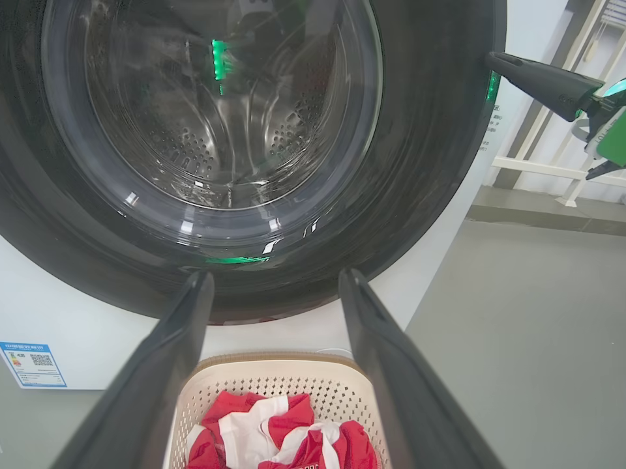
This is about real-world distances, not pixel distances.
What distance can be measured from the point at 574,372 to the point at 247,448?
726 mm

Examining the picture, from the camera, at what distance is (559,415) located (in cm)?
63.2

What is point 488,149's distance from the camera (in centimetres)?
34.3

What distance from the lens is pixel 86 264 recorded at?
11.51 inches

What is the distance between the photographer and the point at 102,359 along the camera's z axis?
0.41m

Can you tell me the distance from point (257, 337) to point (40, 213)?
299mm

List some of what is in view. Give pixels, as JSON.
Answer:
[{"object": "door", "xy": [223, 111]}]

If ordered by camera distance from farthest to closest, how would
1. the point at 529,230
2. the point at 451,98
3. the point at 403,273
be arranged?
the point at 529,230
the point at 403,273
the point at 451,98

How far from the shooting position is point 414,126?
0.28 meters

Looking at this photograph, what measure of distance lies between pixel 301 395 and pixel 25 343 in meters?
0.39

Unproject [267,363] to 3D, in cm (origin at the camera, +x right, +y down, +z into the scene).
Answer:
(-6.4, 18.3, 44.9)

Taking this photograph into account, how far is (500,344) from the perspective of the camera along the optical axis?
762 millimetres

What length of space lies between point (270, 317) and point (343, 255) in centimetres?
10.9

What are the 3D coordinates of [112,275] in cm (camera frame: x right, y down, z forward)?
(-20.6, 4.3, 30.6)

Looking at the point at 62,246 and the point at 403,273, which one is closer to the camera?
the point at 62,246

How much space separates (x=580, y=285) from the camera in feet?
3.47

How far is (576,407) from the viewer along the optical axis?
65.7 centimetres

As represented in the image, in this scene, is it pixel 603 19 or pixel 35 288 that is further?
pixel 603 19
